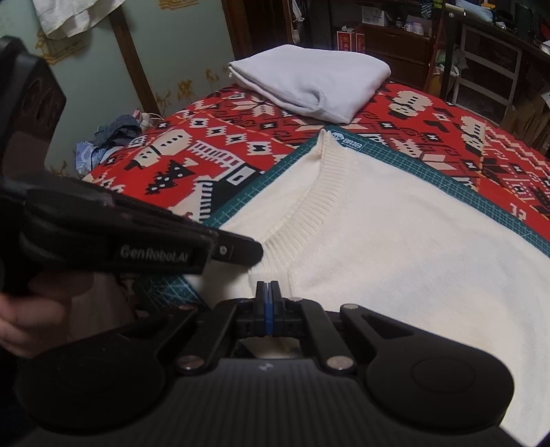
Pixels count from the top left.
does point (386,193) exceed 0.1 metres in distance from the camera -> Yep.
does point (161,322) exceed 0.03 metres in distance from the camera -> Yep.
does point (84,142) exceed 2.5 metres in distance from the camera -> Nope.
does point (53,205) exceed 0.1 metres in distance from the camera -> Nope.
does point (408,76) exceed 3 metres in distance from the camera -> Nope.
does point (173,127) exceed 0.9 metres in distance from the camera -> Nope.
